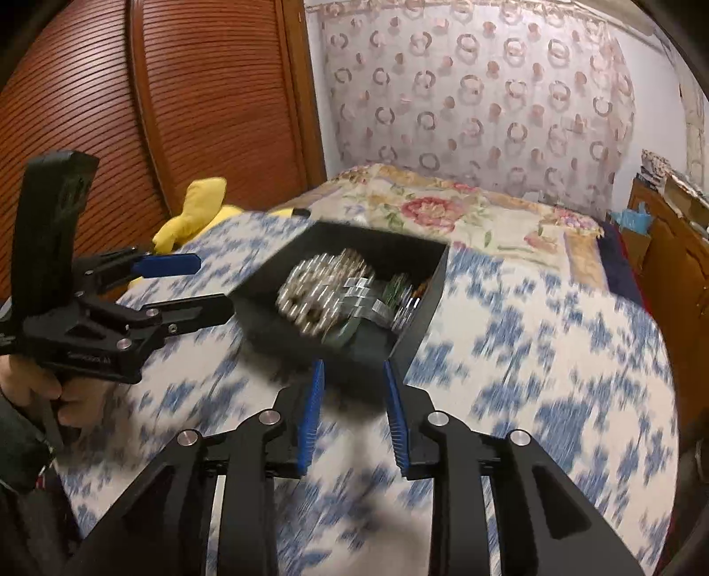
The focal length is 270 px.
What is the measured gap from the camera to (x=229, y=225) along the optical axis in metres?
0.427

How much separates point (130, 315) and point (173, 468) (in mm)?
82

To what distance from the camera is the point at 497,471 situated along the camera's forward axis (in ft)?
0.200

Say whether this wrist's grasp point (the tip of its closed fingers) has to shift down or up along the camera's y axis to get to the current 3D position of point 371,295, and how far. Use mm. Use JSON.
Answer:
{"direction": "up", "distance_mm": 39}

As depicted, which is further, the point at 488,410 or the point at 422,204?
the point at 422,204

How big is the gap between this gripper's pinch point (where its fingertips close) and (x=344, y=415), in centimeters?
5.8

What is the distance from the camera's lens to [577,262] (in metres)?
0.692

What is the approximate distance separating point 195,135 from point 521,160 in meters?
1.902

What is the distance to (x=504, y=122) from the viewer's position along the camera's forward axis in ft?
4.391

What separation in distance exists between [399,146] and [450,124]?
1.465 feet

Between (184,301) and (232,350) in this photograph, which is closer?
(184,301)

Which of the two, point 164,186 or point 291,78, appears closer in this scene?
point 164,186

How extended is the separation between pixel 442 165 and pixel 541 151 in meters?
0.763

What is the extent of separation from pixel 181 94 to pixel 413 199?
39.97 inches

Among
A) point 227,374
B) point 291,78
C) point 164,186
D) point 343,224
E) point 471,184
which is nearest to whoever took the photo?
point 227,374

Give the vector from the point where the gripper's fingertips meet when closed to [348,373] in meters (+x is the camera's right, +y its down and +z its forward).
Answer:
(-0.004, 0.006, 0.024)

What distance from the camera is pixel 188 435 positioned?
0.208 ft

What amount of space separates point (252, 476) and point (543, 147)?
2.093 m

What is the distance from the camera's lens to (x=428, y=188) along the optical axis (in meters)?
1.188

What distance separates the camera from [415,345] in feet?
0.616

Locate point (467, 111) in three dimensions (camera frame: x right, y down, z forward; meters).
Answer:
(0.782, -1.278, 1.418)

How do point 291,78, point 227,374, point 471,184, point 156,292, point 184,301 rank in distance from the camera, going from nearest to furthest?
point 184,301, point 227,374, point 156,292, point 291,78, point 471,184

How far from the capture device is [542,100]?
3.543 feet

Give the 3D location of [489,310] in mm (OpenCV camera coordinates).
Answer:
(123, 10, 225)

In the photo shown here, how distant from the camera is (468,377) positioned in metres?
0.179

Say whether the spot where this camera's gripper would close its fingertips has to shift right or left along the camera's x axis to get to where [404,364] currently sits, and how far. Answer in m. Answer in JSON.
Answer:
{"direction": "right", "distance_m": 0.032}

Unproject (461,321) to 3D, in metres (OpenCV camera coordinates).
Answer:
(0.092, 0.020, 0.219)
